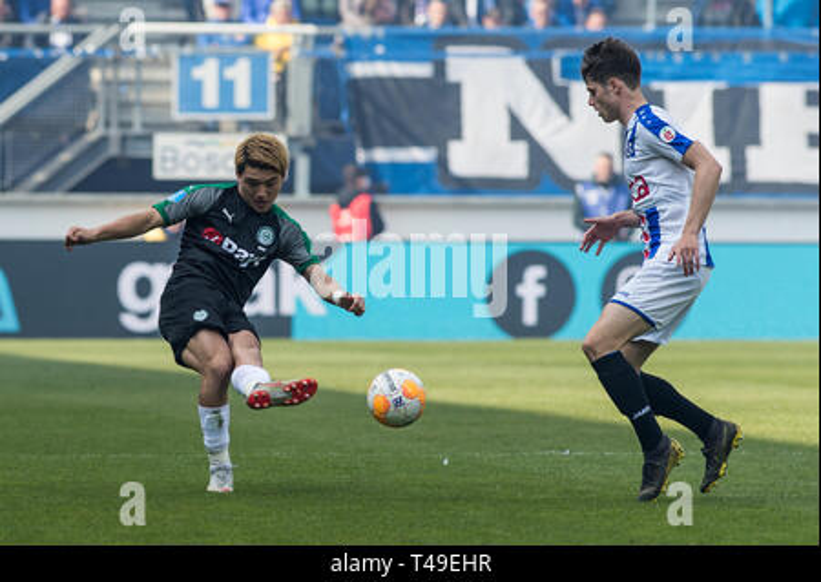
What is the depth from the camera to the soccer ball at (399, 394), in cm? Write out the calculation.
Opposite edges: (396, 368), (396, 428)
Physical size parallel to the image plane: about 27.2 cm
Size in pixels = 428 - 368 = 60 px
Focal length: about 1620 px
Depth = focal length * physical size / size in pixels = 1620 * 27.2 / 60 = 734.4 cm
